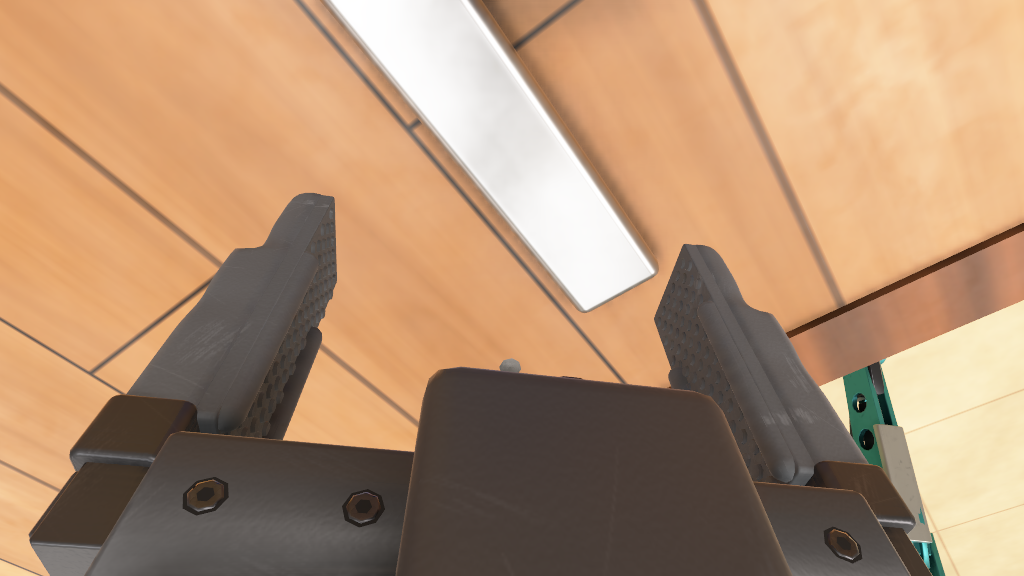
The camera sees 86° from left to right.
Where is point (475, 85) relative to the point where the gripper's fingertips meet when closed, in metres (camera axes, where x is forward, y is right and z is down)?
(0.069, -0.014, -0.075)

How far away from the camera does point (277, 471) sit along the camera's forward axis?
0.07m

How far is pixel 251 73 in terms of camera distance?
0.24 meters

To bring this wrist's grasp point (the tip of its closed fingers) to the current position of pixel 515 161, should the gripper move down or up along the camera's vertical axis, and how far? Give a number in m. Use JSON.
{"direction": "up", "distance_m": 0.049}

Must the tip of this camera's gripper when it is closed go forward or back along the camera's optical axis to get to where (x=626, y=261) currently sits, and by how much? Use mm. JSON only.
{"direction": "forward", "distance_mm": 120}

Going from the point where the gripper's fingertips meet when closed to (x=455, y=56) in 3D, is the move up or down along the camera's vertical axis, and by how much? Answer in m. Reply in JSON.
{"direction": "up", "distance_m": 0.084}

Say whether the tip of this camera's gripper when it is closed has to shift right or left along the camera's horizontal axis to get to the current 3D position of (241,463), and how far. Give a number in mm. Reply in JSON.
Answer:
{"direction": "left", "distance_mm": 31}

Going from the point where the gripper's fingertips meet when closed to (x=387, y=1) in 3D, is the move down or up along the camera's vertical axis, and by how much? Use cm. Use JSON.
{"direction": "up", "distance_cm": 10.0}

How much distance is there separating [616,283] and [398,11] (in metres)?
0.16

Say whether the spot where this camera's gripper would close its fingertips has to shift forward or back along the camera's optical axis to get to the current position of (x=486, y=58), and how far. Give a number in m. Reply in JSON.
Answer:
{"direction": "forward", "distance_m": 0.062}

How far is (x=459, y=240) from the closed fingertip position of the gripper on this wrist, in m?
0.13

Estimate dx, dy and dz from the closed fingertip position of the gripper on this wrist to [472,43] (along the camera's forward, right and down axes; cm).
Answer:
(5.9, -1.4, -8.8)

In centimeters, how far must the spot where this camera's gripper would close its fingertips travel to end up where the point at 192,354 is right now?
8.6

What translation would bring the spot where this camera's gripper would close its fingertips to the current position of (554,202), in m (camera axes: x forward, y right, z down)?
(0.100, 0.021, -0.032)

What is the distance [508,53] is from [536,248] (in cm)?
9.1

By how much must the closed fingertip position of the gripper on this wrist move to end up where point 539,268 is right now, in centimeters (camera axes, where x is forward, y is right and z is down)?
(14.0, 1.6, -0.3)

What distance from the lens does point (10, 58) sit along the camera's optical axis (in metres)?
0.23

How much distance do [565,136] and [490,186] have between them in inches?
1.58

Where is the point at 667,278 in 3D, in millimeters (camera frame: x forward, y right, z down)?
(302, 85, -5)

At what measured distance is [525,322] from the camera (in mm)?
319
